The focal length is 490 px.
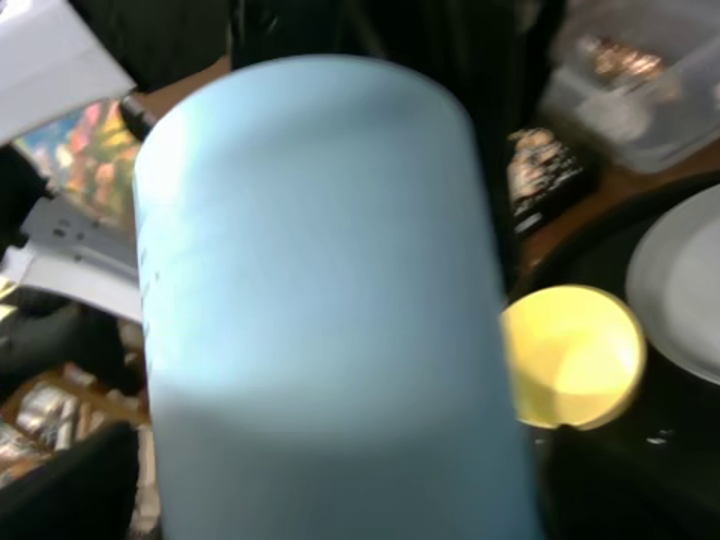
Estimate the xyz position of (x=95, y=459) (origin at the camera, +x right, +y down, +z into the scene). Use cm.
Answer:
(-4.2, 3.0, 7.6)

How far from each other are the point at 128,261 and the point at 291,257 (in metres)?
0.353

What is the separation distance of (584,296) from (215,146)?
38.6 cm

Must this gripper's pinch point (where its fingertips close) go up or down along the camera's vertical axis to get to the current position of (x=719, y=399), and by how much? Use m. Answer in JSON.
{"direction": "down", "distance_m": 0.057}

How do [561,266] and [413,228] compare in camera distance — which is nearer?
[413,228]

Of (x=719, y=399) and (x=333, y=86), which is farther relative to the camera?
(x=719, y=399)

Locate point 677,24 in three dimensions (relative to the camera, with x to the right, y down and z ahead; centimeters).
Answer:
(36.2, -28.0, 56.4)

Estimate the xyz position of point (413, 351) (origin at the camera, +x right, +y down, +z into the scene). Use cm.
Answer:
(0.8, 1.3, 7.6)

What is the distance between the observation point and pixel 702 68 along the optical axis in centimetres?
47.5

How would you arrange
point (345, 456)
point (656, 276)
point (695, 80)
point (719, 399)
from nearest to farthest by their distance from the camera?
point (345, 456) < point (719, 399) < point (656, 276) < point (695, 80)

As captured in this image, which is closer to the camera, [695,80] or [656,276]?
[656,276]

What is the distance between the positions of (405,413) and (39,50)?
240 millimetres

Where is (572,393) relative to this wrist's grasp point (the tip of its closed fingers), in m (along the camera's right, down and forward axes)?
(0.180, 0.069, 0.317)

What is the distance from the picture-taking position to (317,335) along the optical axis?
0.075 m

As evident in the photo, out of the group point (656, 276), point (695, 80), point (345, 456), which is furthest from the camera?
point (695, 80)

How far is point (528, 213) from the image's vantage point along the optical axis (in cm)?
51.4

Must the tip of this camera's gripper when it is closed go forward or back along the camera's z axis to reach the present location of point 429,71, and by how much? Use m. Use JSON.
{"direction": "forward", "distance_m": 0.024}

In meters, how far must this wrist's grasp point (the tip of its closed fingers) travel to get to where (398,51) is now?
0.091

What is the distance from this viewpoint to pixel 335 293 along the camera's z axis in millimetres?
77

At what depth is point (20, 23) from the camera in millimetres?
204

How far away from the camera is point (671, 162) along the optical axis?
18.74 inches

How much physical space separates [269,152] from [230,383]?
0.127 ft

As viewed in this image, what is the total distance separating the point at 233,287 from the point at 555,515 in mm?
71

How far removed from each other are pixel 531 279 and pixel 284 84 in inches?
17.16

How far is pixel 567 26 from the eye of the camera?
67.9 centimetres

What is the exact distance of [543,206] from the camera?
0.513m

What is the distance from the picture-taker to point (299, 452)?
7.1cm
